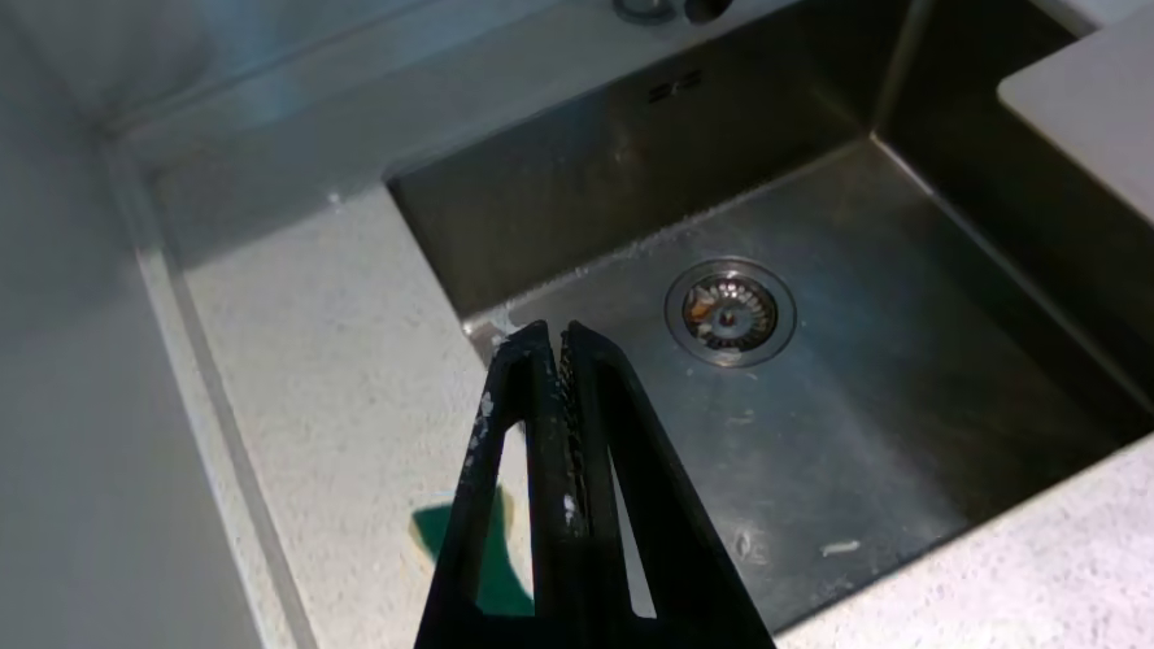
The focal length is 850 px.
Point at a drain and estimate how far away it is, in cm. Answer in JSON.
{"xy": [727, 299], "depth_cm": 76.9}
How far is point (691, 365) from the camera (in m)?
0.744
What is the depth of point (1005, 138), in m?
0.647
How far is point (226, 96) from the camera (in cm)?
61.1
